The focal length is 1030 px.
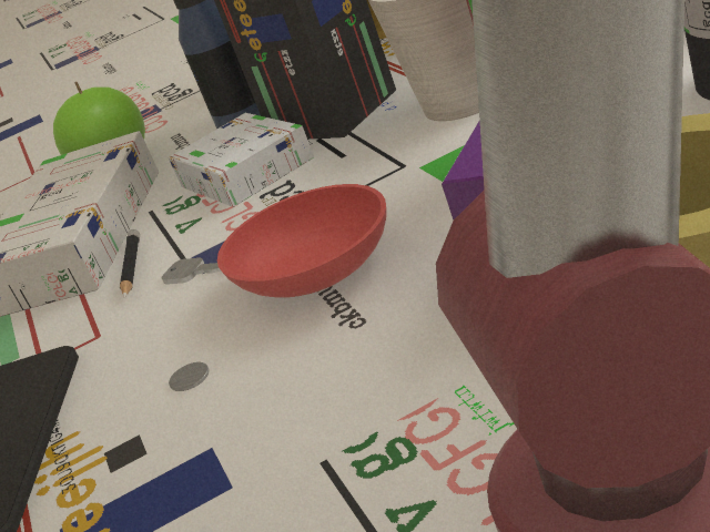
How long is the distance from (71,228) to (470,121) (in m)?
0.276

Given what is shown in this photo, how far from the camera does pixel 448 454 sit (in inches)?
16.55

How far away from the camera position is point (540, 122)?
25.9 centimetres

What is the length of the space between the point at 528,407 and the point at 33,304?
0.480 meters

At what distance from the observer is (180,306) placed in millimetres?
611

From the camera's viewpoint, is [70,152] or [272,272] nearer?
[272,272]

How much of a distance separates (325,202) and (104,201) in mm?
181

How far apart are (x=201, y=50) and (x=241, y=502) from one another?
0.469 meters

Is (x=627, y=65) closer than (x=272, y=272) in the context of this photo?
Yes

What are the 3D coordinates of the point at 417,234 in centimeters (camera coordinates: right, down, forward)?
(3.6, -1.8, 59.0)

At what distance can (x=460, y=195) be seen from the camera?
1.599 ft

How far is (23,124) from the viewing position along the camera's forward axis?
1094mm

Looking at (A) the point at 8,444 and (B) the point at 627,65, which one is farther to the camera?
(A) the point at 8,444

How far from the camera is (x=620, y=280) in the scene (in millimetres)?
262

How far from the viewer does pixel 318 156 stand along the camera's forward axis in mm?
739

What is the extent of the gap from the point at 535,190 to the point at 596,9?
0.159 ft

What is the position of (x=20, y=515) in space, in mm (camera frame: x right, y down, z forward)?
(-155, 116, 476)

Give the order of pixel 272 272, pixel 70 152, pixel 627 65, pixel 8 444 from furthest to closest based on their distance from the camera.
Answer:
pixel 70 152 → pixel 272 272 → pixel 8 444 → pixel 627 65

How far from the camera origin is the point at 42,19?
5.265 feet

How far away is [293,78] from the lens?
0.746 m

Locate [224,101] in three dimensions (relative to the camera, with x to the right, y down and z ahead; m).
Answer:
(-0.105, -0.133, 0.834)

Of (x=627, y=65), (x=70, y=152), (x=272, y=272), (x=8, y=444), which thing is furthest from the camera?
(x=70, y=152)

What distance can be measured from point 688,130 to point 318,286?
19.9cm
